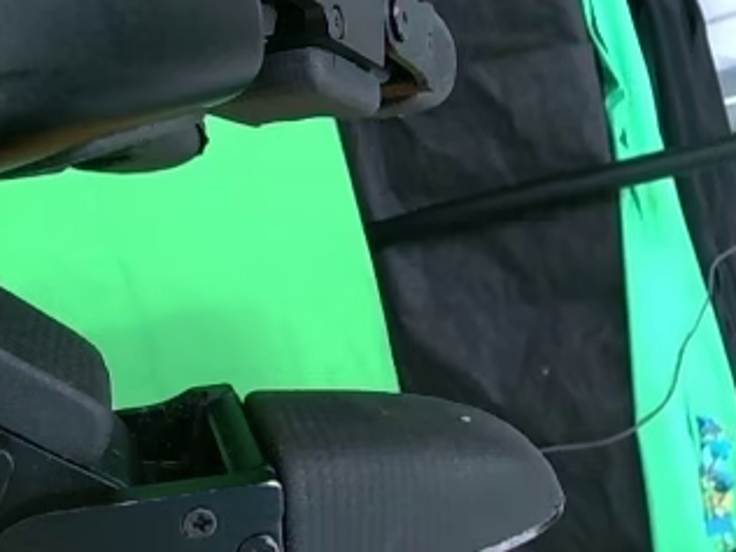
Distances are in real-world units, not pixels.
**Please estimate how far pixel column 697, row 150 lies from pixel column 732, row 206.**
21.0 inches

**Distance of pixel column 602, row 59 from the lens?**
33.8 inches

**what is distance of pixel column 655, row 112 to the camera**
41.7 inches

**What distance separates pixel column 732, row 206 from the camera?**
50.4 inches

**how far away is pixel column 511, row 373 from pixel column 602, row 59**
11.9 inches

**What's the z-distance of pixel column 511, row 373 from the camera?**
35.4 inches

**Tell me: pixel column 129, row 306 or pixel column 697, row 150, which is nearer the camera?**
pixel column 129, row 306

